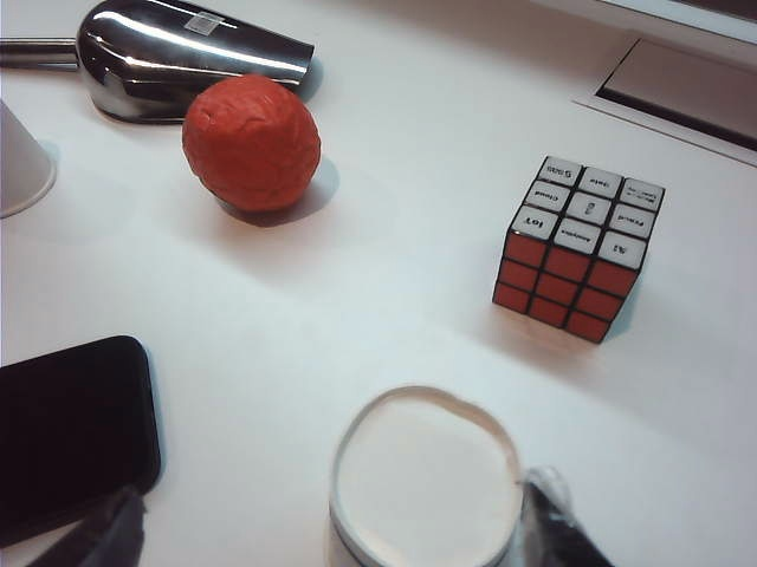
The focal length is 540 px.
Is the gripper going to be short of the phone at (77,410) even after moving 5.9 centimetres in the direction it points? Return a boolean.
True
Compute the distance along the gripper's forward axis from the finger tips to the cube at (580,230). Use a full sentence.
The cube at (580,230) lies ahead of the gripper tips, along the gripper axis, by 15.5 centimetres.
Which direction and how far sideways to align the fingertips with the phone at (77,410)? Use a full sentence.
Compared with the fingertips, the phone at (77,410) sits off to the side by 13.1 centimetres left.
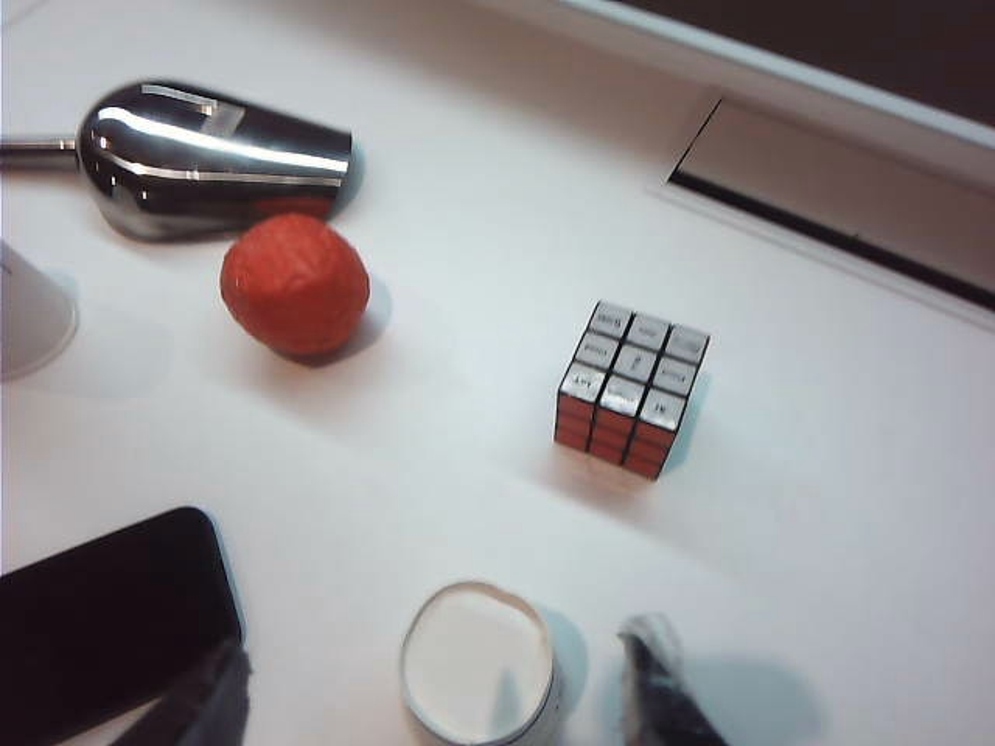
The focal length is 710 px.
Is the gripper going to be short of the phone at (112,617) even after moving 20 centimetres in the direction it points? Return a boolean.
False
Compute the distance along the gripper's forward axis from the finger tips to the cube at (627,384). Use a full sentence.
The cube at (627,384) lies ahead of the gripper tips, along the gripper axis, by 21.5 centimetres.
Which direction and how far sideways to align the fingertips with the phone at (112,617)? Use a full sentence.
Compared with the fingertips, the phone at (112,617) sits off to the side by 17.3 centimetres left.
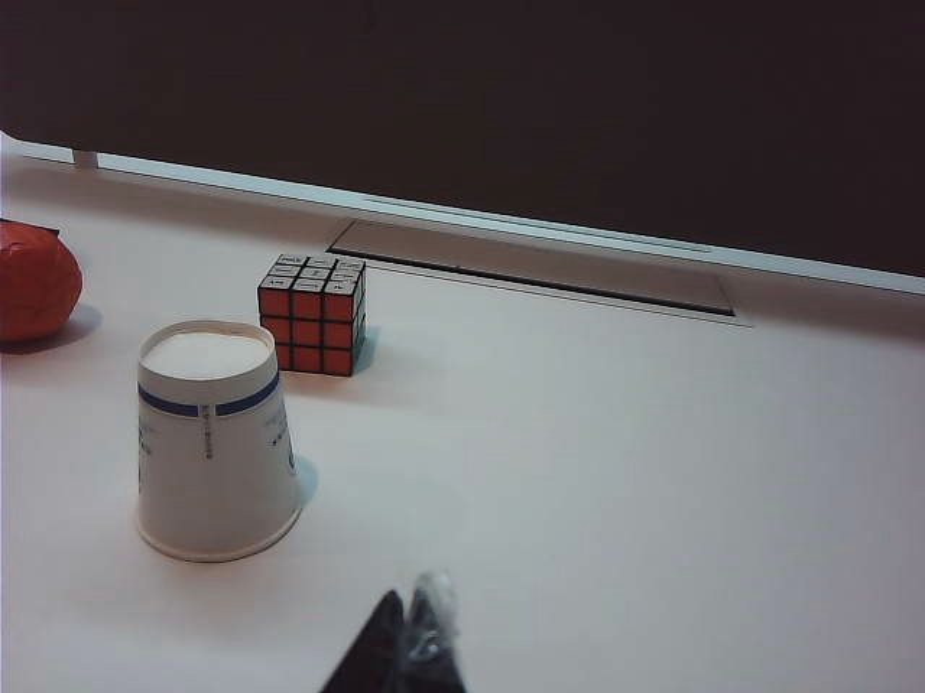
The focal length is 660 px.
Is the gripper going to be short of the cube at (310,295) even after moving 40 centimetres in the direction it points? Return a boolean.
False
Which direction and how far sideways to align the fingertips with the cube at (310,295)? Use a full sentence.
Compared with the fingertips, the cube at (310,295) sits off to the side by 9.4 centimetres left.
